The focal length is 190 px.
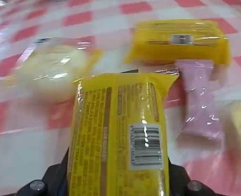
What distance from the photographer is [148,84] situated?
11.1 centimetres

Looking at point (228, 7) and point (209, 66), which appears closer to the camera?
point (209, 66)

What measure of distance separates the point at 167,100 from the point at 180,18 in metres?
0.18

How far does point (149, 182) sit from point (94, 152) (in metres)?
0.03

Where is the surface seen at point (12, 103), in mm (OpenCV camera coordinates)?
(-128, 6, 206)

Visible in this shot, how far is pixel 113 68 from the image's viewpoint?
22.4 cm

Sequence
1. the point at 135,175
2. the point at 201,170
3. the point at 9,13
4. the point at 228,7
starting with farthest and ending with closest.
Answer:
the point at 9,13 → the point at 228,7 → the point at 201,170 → the point at 135,175

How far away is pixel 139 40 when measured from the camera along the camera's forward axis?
0.637 ft

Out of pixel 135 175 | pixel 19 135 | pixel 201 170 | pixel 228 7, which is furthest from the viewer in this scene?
pixel 228 7

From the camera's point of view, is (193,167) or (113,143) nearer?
(113,143)

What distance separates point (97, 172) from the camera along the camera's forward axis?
0.273 feet

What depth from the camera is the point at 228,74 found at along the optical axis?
0.19m

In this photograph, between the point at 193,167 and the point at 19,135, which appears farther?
the point at 19,135

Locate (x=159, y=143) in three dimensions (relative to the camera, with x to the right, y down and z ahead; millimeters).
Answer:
(18, 22, 89)

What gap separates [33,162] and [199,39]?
0.19 meters

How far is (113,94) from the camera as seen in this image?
108 mm

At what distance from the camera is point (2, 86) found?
232 mm

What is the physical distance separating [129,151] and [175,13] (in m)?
0.29

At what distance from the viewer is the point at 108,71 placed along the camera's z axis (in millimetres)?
221

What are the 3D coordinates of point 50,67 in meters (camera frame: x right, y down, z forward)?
(-0.066, -0.029, 0.174)

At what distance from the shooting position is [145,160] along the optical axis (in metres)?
0.08

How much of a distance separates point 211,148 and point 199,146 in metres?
0.01

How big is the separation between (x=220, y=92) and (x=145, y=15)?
0.647ft
